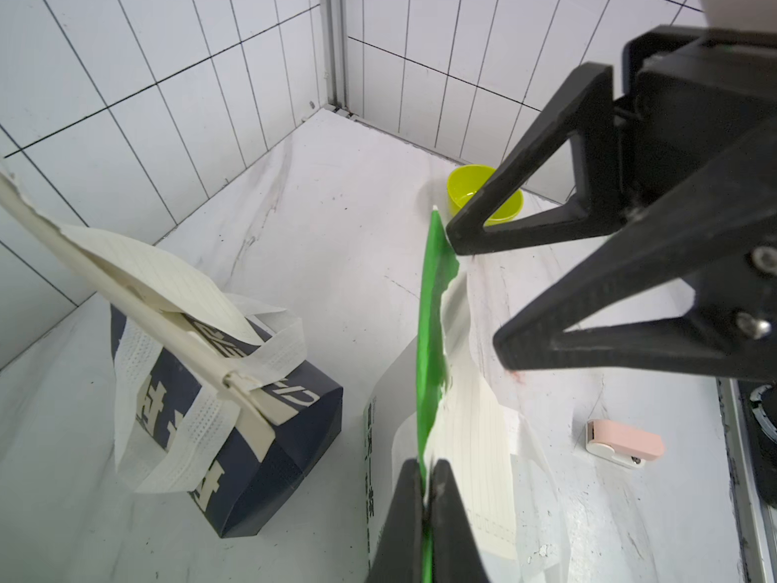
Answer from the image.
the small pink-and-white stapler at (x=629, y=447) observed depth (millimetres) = 330
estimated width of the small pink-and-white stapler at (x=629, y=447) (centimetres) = 4
